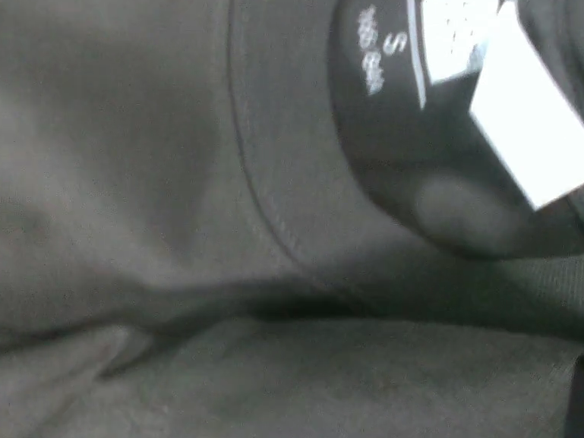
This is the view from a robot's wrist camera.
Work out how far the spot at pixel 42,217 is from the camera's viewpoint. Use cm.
The depth is 15.2 centimeters.

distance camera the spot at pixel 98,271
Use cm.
15.7 centimeters from the camera.

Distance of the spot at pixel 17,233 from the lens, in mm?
That's 153 millimeters.

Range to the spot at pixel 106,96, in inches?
It's 5.8 inches away.

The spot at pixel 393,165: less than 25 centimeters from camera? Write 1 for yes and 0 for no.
1

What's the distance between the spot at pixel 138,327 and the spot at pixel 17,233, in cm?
3.3 centimeters or so.

